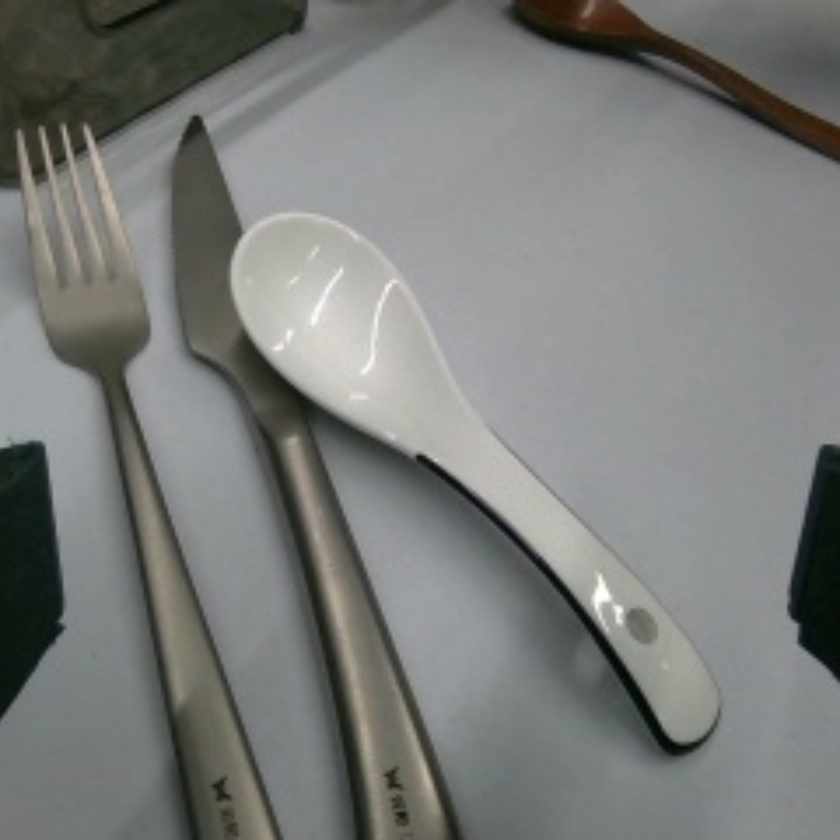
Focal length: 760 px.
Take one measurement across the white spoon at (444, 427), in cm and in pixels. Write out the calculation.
Physical size ≈ 13.3 cm
Opposite edges: (248, 231), (718, 701)
Size in the image = √((718 - 248)² + (701 - 231)²) = 665 px
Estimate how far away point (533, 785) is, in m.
0.125
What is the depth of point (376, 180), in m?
0.232
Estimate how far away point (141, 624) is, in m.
0.136
